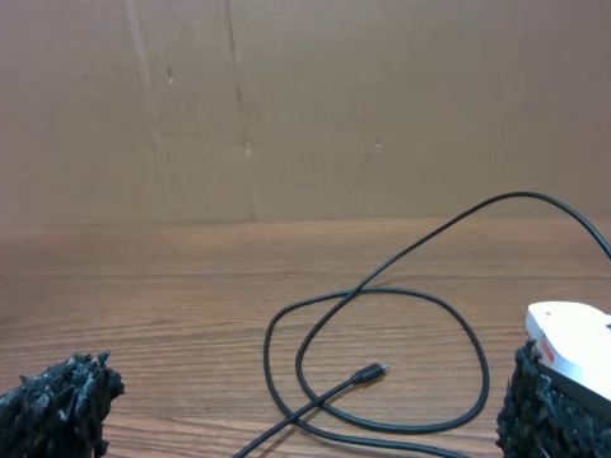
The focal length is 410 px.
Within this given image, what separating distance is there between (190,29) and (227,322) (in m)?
0.398

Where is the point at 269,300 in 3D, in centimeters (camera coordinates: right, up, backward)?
(-3.9, -7.8, -45.1)

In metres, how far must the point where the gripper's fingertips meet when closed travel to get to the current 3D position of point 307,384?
0.259

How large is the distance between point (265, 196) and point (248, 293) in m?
0.210

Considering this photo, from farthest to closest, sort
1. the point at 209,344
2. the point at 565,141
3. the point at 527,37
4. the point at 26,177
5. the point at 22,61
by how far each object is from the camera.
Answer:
the point at 26,177
the point at 22,61
the point at 565,141
the point at 527,37
the point at 209,344

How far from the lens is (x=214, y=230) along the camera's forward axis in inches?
25.04

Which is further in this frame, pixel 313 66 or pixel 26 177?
pixel 26 177

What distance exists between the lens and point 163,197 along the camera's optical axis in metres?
0.666

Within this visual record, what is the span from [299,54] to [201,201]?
0.884 ft

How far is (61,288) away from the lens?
51.9 centimetres

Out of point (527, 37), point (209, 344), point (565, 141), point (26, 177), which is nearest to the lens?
point (209, 344)

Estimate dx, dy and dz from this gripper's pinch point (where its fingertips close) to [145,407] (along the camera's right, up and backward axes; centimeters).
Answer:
(-12.8, -10.8, -23.5)

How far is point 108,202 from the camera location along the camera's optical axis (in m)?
0.684

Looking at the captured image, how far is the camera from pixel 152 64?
22.98 inches

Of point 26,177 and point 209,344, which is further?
point 26,177

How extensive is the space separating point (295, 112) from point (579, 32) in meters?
0.366

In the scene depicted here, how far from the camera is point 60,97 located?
2.045 feet

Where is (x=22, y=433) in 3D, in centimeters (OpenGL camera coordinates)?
(-4.6, -3.4, -6.8)

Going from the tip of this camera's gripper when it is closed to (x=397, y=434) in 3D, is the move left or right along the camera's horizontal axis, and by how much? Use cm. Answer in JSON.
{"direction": "right", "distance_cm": 6.4}

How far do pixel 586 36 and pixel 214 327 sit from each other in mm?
552

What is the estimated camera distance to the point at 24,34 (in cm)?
59.4

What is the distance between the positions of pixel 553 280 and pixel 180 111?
53.1 cm

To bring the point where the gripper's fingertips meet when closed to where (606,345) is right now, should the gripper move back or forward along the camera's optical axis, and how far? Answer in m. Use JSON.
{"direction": "forward", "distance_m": 0.175}

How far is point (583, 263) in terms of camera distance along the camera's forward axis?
457 mm

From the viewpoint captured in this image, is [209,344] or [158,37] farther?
[158,37]

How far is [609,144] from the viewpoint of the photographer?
536 millimetres

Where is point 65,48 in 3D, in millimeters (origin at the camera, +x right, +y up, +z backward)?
(-346, 260, -594)
